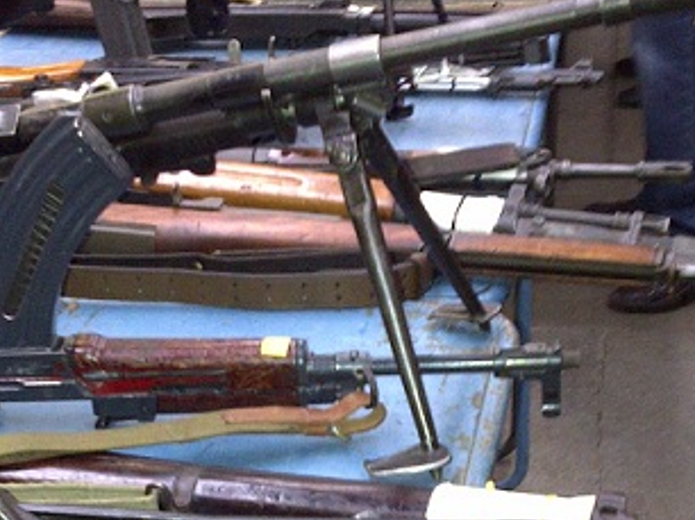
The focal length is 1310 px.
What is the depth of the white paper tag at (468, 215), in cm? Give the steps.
Edge pixels: (422, 202), (504, 207)
Real size ≈ 12.0 cm
Size in pixels = √((504 − 422)² + (207 − 202)²) = 82 px
Distance from the camera = focal length × real size / size in pixels = 1310 × 12.0 / 82 = 191.7 cm
